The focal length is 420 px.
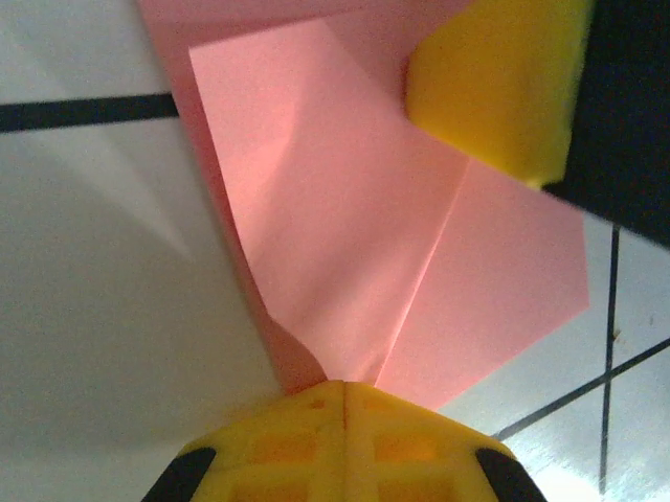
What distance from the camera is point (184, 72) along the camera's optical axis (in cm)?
6.8

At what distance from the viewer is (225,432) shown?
2.73 inches

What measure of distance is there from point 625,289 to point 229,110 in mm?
139

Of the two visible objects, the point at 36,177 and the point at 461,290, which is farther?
the point at 461,290

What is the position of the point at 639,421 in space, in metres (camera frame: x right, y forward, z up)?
(0.120, 0.160, -0.066)

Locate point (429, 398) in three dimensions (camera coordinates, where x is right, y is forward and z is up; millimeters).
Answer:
(25, 107, -38)

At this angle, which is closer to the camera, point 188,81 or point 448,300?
point 188,81

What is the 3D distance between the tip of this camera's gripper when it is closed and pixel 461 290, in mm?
41

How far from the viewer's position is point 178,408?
3.08 inches

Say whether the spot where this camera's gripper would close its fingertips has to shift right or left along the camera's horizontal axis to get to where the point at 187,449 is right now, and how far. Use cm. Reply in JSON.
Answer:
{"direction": "left", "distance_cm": 2.4}

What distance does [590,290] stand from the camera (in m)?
0.13

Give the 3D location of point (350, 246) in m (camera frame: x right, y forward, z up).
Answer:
(0.004, 0.088, 0.002)

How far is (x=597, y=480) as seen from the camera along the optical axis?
15.4 centimetres

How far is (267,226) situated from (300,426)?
0.04m

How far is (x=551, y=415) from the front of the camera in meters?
0.13

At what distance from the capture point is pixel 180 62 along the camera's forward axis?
67 millimetres

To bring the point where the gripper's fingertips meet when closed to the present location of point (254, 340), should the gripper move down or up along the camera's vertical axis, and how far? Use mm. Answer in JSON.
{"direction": "up", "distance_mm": 17}

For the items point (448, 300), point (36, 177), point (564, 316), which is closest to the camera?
point (36, 177)

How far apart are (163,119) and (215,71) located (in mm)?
12

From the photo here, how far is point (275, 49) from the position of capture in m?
0.07

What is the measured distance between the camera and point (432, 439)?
6.8 centimetres

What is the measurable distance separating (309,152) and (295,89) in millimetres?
12

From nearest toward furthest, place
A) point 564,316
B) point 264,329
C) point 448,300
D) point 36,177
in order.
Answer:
point 36,177 → point 264,329 → point 448,300 → point 564,316

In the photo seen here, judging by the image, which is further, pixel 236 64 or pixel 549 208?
pixel 549 208

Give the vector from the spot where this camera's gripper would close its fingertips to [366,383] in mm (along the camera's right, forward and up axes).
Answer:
(7, 3, 4)

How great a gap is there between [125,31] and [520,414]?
137mm
